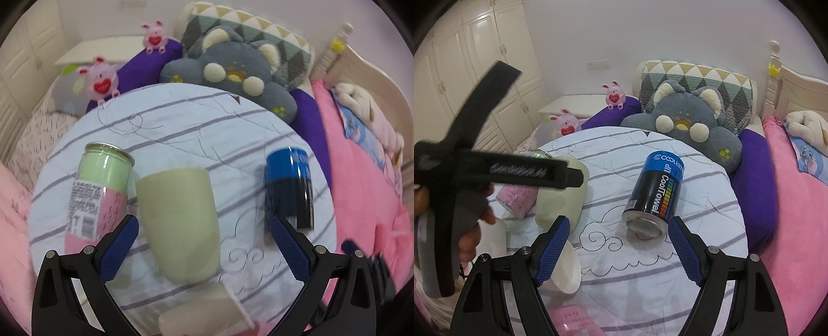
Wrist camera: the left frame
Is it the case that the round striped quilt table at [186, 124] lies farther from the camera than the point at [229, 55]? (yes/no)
no
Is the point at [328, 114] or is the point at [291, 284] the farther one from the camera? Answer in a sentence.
That's the point at [328, 114].
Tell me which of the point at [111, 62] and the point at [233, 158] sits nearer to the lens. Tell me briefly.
The point at [233, 158], by the look of it.
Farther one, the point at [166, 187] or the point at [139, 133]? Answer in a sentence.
My answer is the point at [139, 133].
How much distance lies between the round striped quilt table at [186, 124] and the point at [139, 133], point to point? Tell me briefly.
Straight line: 7.3 cm.
